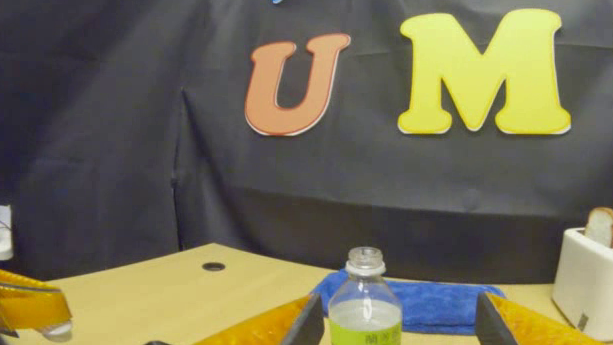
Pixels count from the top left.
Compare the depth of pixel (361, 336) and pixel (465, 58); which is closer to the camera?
Pixel (361, 336)
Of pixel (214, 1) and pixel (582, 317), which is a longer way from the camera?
Pixel (214, 1)
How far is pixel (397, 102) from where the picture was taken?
About 66.6cm
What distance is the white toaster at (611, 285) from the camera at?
About 24.3cm
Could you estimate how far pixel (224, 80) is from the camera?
About 98.7cm
